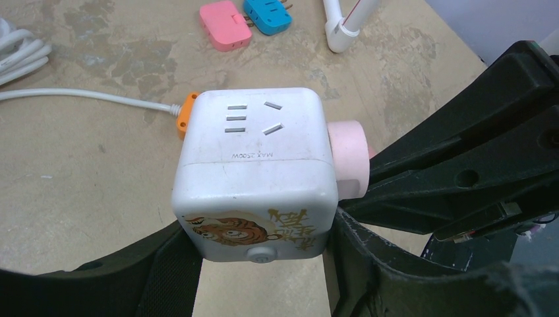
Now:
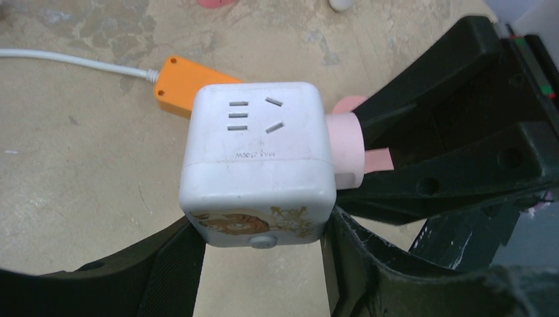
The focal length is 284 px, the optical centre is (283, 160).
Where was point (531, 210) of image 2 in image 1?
[528, 233]
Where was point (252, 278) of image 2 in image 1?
[262, 298]
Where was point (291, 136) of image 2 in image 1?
moved
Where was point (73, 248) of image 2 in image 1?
hidden
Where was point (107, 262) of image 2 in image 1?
on the gripper
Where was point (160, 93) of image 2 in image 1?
[182, 124]
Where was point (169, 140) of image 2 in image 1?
hidden
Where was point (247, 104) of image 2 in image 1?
moved
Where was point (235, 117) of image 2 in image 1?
moved
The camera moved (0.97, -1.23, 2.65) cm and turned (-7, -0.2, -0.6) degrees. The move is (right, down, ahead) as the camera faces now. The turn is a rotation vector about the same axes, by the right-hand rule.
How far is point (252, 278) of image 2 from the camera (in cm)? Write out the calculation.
In image 1: (262, 298)
Lens distortion: small
Without the rotation = (262, 298) rotated by (7, 0.2, 0.6) degrees = (263, 257)
Parallax in y = 257 − 278 = -21 px
Pixels from centre = 257 − 160 = 97 px
Depth = (focal length × move down − pixels from centre × move ahead) ÷ parallax = (284 × (-1.23) − 97 × 2.65) ÷ (-21) = (-349.32 − 257.05) ÷ (-21) = -606.37 ÷ (-21) = 28.9 cm
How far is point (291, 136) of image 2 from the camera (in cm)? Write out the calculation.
In image 1: it moved, so can't triangulate
Depth ≈ 10.5 cm
